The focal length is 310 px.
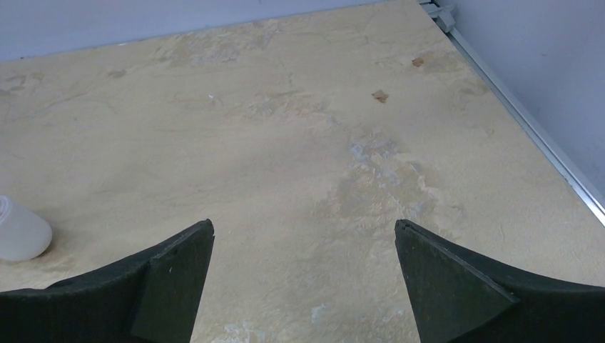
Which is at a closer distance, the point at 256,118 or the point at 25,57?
the point at 256,118

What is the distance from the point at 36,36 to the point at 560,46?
62.8cm

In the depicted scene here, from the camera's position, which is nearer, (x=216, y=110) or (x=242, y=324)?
(x=242, y=324)

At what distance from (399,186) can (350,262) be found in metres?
0.077

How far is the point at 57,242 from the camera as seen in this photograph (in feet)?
0.792

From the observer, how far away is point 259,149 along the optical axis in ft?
0.937

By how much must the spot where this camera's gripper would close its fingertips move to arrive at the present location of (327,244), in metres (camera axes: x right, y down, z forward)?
(0.016, 0.024, 0.079)

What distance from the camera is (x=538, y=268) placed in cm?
20.9

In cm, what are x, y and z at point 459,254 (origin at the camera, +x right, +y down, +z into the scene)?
(4.8, 2.5, 9.8)

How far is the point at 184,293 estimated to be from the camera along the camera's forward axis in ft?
0.376

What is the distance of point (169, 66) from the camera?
37.4cm

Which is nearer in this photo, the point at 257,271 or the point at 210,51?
the point at 257,271

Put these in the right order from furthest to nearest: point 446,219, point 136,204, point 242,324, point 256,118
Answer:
1. point 256,118
2. point 136,204
3. point 446,219
4. point 242,324

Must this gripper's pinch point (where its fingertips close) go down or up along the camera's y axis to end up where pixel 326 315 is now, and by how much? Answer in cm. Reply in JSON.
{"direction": "down", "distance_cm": 6.4}

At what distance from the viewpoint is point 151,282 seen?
91 mm

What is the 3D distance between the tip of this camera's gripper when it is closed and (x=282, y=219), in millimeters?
96

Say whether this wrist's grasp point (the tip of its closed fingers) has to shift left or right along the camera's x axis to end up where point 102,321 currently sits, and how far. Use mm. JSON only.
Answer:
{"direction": "left", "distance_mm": 44}

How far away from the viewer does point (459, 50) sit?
0.386 metres

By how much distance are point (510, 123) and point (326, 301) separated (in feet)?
0.771

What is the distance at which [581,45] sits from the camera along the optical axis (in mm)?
268

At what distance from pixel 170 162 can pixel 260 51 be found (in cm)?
18.3

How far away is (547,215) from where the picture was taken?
23.1cm

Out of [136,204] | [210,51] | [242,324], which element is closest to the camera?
[242,324]

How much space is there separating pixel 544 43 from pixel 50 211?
0.482m

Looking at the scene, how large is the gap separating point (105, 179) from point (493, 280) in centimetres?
30.5

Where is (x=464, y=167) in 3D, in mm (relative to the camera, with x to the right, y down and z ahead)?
(132, -7, 261)

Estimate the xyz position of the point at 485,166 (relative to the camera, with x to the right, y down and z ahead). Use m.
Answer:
(0.150, -0.008, 0.260)
